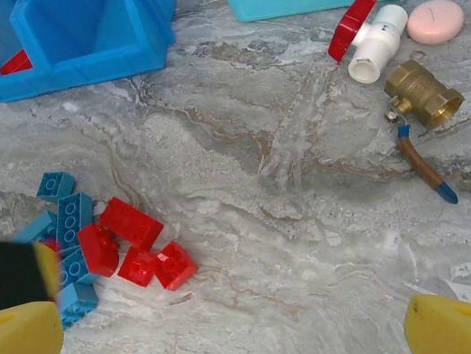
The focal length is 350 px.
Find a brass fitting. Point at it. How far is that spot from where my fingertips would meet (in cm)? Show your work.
Where the fingertips would meet: at (233, 315), depth: about 9.3 cm
Brass fitting: at (413, 88), depth: about 30.3 cm
Forward = object depth - fingertip depth = 30.3 - 9.3 = 21.0 cm
Right of the fingertips: about 15.9 cm
Down from the fingertips: about -11.6 cm
Total distance = sqrt(forward^2 + right^2 + down^2) = sqrt(21.0^2 + 15.9^2 + (-11.6)^2) = 28.8 cm
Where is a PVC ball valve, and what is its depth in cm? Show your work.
Pixel: (375, 39)
Edge pixels: (349, 74), (382, 7)
Size in pixels = sqrt((382 - 349)^2 + (74 - 7)^2) = 75 px
Real size: about 7.7 cm
Depth = focal length * real size / size in pixels = 350 * 7.7 / 75 = 35.9 cm
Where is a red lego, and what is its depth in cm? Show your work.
Pixel: (131, 224)
Edge pixels: (122, 238), (138, 211)
Size in pixels = sqrt((138 - 122)^2 + (238 - 211)^2) = 31 px
Real size: about 3.1 cm
Depth = focal length * real size / size in pixels = 350 * 3.1 / 31 = 35.0 cm
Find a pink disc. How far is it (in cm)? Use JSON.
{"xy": [436, 21], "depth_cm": 33.8}
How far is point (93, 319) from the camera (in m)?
0.347
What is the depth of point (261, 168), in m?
0.356
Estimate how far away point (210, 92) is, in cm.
41.9
